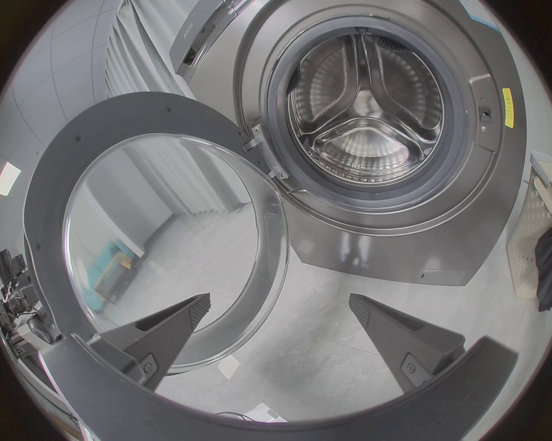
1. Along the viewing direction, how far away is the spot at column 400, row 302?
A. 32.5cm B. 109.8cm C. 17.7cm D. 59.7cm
A. 32.5cm
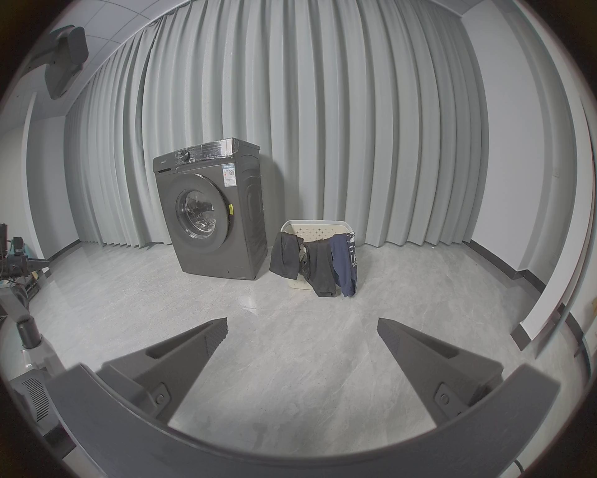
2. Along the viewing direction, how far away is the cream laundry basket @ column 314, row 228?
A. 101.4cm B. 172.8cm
A. 101.4cm
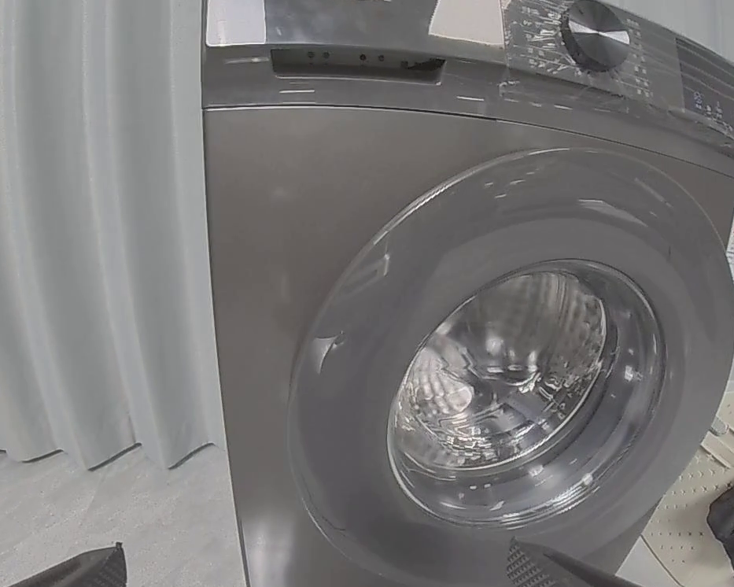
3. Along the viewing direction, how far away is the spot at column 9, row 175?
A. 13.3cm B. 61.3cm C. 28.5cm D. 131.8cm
B. 61.3cm
